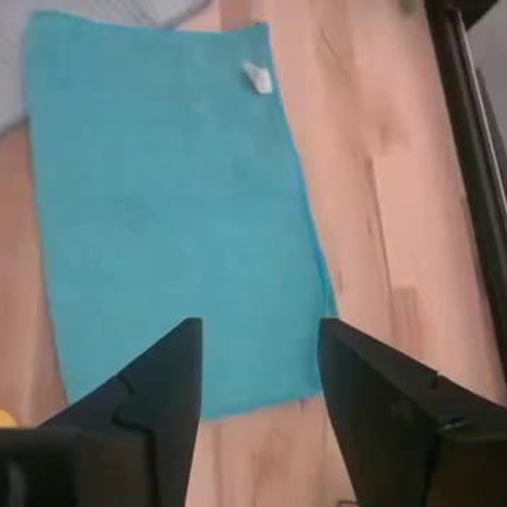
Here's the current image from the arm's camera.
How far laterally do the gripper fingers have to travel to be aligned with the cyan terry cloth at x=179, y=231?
0.038 m left, approximately.

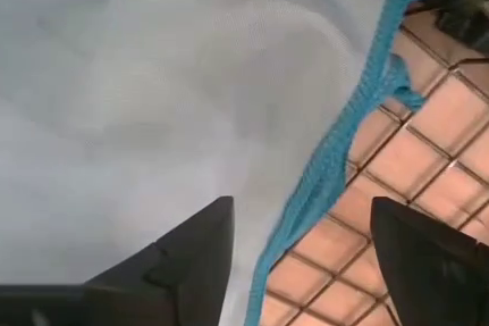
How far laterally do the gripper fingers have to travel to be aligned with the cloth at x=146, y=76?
0.054 m left, approximately.

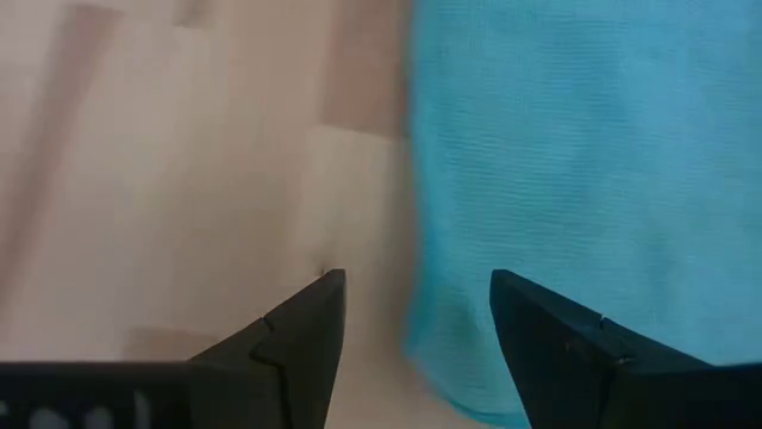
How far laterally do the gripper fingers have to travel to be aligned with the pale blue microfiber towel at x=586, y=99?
0.064 m right, approximately.

